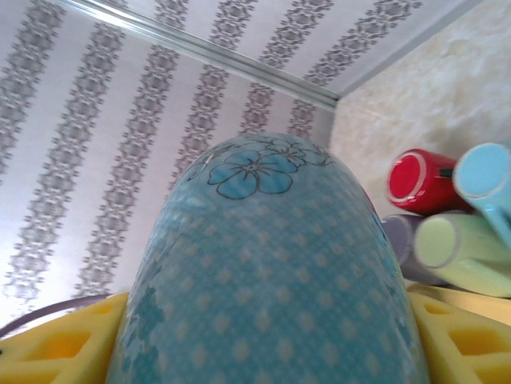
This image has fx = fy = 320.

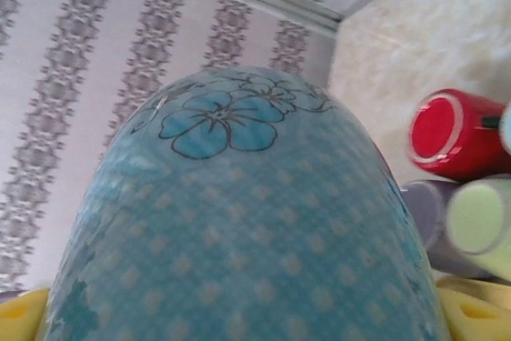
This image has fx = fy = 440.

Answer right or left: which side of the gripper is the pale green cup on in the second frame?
right
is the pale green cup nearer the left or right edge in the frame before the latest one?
right
